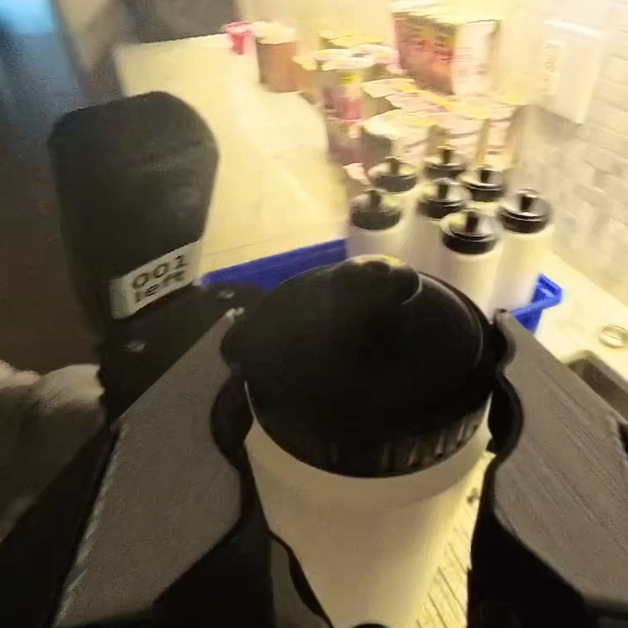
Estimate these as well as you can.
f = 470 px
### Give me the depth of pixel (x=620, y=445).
approximately 7.7 cm

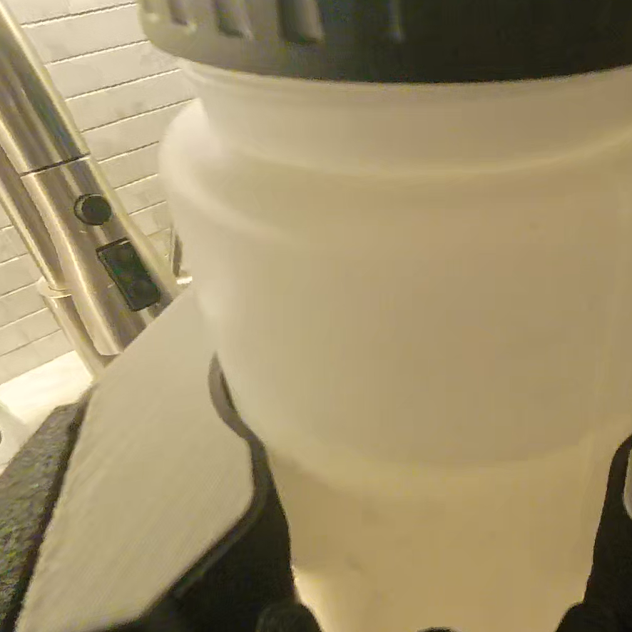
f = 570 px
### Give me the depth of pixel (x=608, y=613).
approximately 5.3 cm

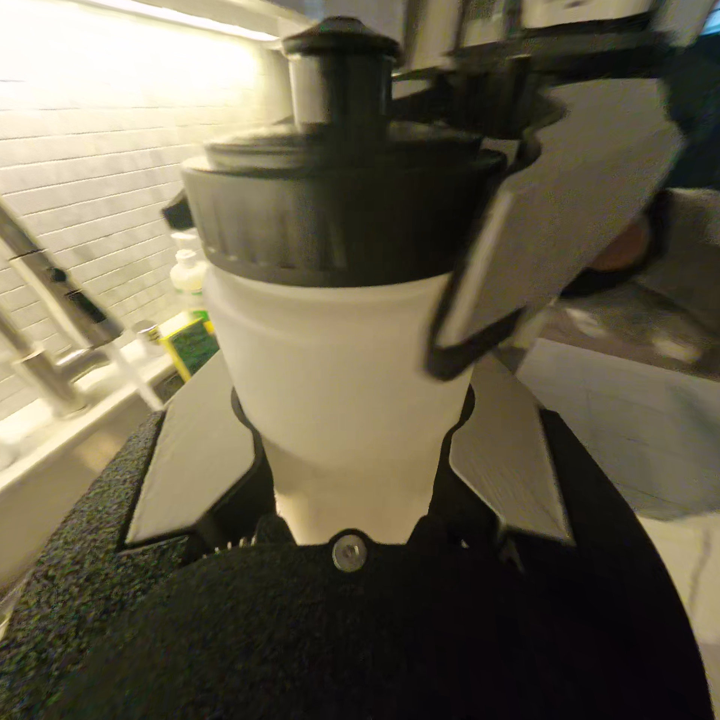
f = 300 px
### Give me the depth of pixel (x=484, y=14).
approximately 68.7 cm

